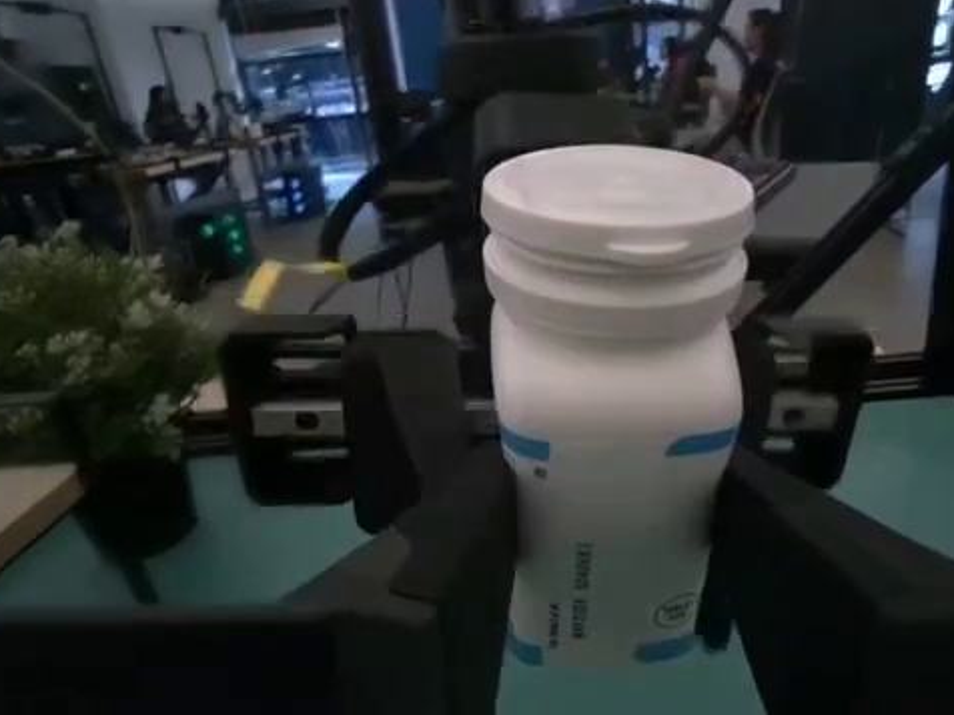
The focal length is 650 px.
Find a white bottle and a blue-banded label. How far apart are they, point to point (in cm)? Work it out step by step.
White bottle: pixel (618, 221), depth: about 7.5 cm
Blue-banded label: pixel (702, 443), depth: about 8.6 cm
Offset across the image: about 3.0 cm
Depth offset = 8.6 - 7.5 = 1.1 cm
Distance = sqrt(offset across the image^2 + depth offset^2) = sqrt(3.0^2 + 1.1^2) = 3.2 cm
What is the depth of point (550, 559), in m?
0.10
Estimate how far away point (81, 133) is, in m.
3.61
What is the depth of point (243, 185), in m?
4.30
